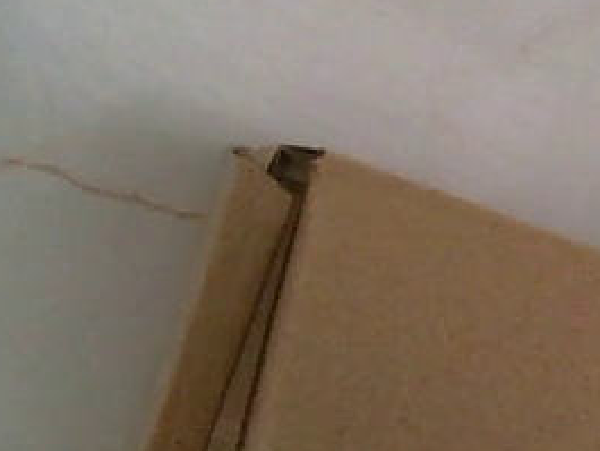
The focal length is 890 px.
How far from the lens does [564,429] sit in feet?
0.39

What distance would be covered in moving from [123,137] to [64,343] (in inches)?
1.46

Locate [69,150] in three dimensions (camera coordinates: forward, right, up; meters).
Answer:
(0.152, -0.037, 0.012)

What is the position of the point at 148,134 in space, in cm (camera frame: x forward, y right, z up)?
(15.6, -2.5, 1.5)

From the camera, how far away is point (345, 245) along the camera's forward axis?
123 millimetres

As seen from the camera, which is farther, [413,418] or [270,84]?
[270,84]

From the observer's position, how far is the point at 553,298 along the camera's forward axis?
128 mm

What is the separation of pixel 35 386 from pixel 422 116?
0.09 meters

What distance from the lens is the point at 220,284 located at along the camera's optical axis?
0.16 m

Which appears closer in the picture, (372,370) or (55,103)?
(372,370)

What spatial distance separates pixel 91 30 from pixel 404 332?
2.84 inches

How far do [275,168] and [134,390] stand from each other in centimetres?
4.8

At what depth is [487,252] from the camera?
12.9 cm

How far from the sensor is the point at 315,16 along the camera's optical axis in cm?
16.3

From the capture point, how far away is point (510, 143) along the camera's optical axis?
183 millimetres

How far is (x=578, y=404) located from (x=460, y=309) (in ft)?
0.07

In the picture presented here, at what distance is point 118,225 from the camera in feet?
0.52

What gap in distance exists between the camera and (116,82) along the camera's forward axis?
15.3 cm

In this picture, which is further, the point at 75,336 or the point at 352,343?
the point at 75,336

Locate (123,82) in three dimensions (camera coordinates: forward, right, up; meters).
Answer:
(0.153, -0.029, 0.023)
